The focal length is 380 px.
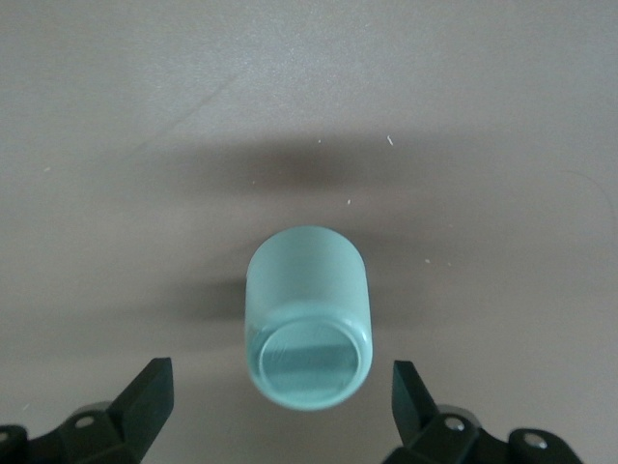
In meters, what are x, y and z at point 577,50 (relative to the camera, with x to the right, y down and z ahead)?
(0.144, -0.099, 0.200)

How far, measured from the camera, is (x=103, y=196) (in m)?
0.22

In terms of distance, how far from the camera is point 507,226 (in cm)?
22.9

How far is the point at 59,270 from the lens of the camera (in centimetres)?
22.9

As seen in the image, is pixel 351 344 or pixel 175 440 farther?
pixel 175 440

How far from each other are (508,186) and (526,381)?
14.6 cm

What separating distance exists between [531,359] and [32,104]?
349mm

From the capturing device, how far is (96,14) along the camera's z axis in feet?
0.62

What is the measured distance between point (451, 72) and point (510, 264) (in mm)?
124

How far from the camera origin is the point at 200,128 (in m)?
0.21

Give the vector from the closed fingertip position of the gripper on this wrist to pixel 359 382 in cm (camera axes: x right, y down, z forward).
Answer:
(3.2, 0.6, 0.1)

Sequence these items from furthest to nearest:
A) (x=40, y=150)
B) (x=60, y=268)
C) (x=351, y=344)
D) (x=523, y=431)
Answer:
(x=60, y=268) > (x=40, y=150) > (x=351, y=344) > (x=523, y=431)

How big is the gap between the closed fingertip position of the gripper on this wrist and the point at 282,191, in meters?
0.10

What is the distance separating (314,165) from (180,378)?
171 millimetres

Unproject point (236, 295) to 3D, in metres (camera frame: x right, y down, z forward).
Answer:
(-0.048, 0.039, 0.239)

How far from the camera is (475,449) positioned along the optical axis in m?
0.10

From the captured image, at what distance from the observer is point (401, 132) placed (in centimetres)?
21.1

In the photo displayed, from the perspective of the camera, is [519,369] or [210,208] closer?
[210,208]

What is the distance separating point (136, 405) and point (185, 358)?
0.458 feet

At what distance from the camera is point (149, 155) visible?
0.689ft

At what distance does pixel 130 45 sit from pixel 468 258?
0.749ft

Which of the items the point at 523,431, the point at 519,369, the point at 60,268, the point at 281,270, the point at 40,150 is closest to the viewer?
the point at 523,431

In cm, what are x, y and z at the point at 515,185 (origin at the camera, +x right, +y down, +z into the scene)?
(12.2, -2.9, 22.2)

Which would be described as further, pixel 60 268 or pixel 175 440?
pixel 175 440

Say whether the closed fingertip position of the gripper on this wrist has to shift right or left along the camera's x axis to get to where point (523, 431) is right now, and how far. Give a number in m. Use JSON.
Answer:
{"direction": "right", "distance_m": 0.069}

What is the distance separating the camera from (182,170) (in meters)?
0.21

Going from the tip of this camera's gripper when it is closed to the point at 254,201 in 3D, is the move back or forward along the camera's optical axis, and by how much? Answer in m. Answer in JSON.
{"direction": "forward", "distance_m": 0.057}
